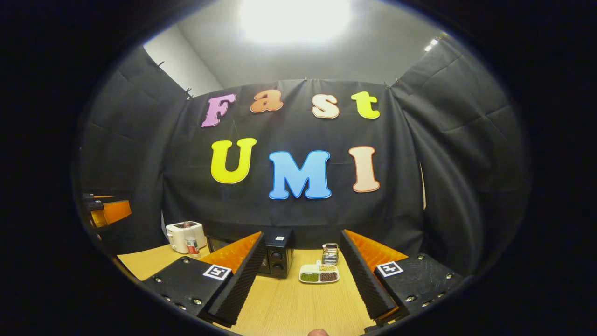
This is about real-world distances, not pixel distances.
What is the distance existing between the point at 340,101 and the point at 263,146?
2.059 ft

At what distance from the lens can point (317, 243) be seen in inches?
28.21

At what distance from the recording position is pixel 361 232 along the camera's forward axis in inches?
27.99

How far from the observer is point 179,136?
3.073ft

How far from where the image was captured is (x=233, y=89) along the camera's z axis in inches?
39.65

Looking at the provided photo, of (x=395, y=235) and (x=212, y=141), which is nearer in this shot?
(x=395, y=235)

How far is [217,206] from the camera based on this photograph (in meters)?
0.790

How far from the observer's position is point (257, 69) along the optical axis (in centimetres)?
180.4

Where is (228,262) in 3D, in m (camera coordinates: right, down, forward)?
(-0.052, 0.076, 0.079)

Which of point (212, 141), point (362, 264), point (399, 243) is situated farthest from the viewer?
point (212, 141)

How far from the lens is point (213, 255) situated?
84 millimetres

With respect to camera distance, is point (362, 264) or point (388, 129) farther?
point (388, 129)

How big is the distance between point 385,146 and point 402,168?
187mm

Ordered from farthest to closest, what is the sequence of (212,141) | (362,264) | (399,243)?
(212,141)
(399,243)
(362,264)

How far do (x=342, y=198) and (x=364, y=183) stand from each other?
15.5cm

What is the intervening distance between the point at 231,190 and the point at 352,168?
2.329 feet

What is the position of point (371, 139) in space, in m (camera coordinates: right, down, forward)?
(0.429, -0.216, 0.805)

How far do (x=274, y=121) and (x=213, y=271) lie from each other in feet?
3.067

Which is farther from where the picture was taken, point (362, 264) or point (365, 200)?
point (365, 200)

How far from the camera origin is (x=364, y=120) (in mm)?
839

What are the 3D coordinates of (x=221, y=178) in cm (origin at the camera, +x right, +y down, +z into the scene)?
(-48.0, 4.9, 82.2)

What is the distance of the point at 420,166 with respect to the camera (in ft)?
2.275

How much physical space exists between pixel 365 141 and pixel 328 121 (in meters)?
0.268
